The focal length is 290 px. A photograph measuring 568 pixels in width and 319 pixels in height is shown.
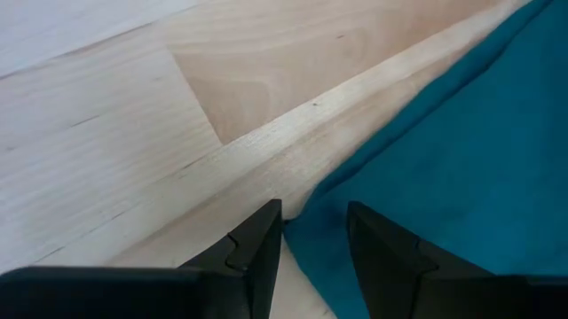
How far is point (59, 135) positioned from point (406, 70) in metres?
0.13

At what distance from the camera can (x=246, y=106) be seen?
0.10 metres

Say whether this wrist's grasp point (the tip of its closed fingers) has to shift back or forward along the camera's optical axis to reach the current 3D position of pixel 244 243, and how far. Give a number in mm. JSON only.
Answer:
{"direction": "back", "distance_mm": 40}

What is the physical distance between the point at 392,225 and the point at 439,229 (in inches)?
2.57

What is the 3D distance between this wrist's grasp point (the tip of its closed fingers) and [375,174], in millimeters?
32

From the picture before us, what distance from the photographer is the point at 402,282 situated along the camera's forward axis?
0.07m

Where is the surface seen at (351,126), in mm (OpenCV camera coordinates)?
(26, -15, 117)

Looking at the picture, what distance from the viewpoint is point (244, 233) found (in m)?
0.08

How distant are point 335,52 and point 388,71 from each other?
0.085ft

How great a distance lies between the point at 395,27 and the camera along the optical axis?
12.3 centimetres

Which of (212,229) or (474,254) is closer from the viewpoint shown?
(212,229)

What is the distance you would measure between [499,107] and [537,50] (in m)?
0.04

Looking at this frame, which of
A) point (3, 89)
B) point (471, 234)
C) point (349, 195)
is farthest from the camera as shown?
point (471, 234)

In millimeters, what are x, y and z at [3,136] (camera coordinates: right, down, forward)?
(-78, -7, 78)

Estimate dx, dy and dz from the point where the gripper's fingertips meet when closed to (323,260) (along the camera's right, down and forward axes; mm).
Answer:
(5, 20, 4)

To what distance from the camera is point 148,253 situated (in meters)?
0.09

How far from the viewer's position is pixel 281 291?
0.358 ft

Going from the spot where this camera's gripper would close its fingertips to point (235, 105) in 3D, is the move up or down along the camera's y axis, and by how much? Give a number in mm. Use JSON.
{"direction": "up", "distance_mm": 39}

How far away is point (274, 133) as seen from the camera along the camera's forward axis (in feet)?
0.35

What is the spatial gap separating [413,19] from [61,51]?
0.13m

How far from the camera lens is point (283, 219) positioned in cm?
10.8

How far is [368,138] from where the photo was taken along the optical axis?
120 millimetres

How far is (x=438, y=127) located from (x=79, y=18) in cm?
14.2

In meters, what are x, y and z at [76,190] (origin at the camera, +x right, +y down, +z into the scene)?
(-0.063, 0.009, 0.085)

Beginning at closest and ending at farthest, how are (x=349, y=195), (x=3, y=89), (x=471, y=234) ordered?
(x=3, y=89), (x=349, y=195), (x=471, y=234)

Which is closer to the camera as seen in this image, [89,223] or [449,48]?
[89,223]
